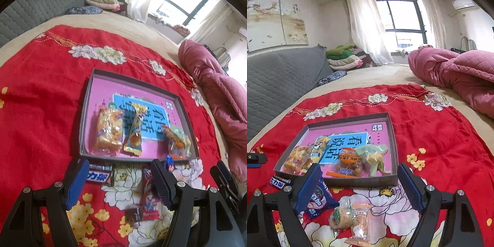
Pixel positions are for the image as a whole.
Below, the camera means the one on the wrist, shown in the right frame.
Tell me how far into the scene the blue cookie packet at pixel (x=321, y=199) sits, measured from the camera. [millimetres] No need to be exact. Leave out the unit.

151

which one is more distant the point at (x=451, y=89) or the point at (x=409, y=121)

point at (x=451, y=89)

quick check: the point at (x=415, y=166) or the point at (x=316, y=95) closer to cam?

point at (x=415, y=166)

